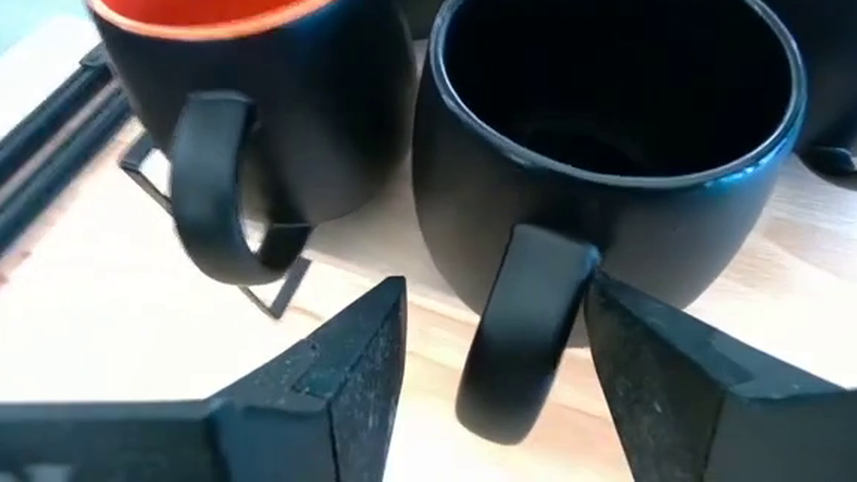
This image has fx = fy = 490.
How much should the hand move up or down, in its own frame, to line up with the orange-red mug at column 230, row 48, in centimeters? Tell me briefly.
Move 5.2cm up.
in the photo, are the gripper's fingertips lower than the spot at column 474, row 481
No.
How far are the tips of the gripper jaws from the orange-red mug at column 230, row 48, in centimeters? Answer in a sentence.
The distance separating the orange-red mug at column 230, row 48 from the fingertips is 9.2cm.
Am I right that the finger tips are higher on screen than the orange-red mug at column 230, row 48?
No.
